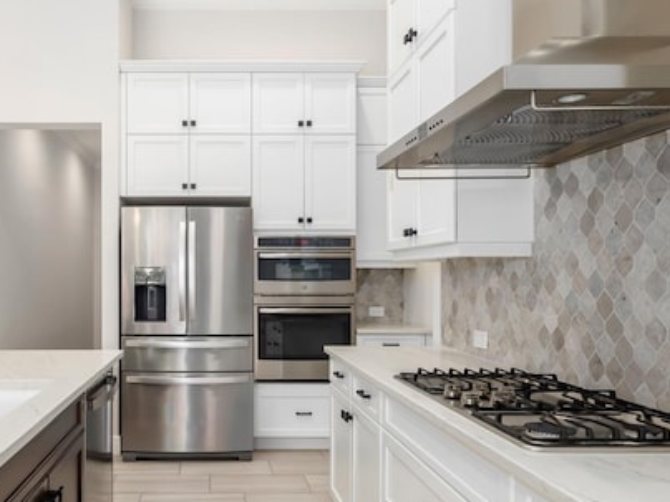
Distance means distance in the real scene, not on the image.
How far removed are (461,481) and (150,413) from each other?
9.58 feet

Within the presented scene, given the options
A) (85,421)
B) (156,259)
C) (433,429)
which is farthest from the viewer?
(156,259)

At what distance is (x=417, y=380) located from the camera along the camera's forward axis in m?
2.19

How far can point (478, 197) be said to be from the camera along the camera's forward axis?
8.20 feet

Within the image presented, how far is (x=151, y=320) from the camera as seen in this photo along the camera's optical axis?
4030 millimetres

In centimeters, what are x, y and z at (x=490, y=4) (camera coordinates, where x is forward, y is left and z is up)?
(242, -56, 91)

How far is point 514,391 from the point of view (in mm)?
1976

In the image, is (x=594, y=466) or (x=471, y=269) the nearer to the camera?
(x=594, y=466)

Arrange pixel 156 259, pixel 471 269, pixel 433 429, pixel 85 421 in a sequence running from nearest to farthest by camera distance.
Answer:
pixel 433 429, pixel 85 421, pixel 471 269, pixel 156 259

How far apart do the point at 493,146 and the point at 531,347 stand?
846 mm

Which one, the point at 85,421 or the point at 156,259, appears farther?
the point at 156,259

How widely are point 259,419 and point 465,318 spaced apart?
1813 millimetres

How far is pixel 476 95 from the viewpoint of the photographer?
1667mm

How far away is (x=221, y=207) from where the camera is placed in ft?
13.5

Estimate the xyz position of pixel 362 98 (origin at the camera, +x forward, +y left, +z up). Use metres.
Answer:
(4.56, -0.18, 1.09)

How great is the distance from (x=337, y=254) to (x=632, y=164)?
2555 mm

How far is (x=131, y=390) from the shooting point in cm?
399

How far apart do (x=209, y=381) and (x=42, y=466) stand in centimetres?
253

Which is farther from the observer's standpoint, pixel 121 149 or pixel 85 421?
pixel 121 149

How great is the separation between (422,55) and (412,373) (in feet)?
4.44

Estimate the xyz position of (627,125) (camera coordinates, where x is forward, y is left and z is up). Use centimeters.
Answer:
(185, -81, 35)

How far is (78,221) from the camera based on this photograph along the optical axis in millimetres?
7684

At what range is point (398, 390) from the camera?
2.04 meters
